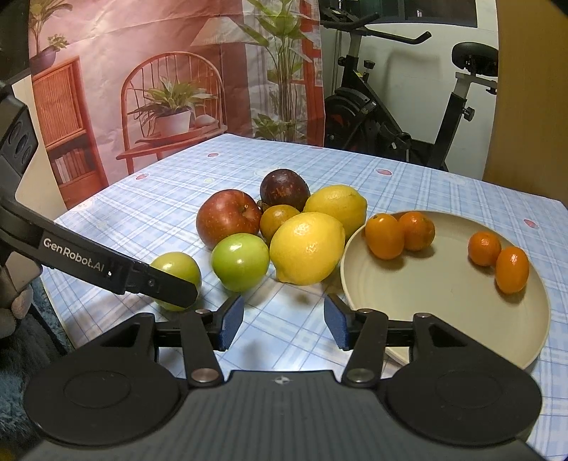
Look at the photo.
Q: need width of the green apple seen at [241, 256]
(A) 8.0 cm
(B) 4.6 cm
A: B
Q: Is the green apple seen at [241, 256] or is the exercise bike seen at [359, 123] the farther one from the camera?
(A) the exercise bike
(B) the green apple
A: A
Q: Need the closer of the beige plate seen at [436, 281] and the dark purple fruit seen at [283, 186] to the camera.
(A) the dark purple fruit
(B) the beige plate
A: B
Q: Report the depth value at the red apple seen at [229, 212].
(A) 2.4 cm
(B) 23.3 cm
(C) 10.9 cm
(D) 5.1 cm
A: B
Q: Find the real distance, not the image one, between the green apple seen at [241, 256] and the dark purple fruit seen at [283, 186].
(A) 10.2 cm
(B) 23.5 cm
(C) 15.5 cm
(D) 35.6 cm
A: A
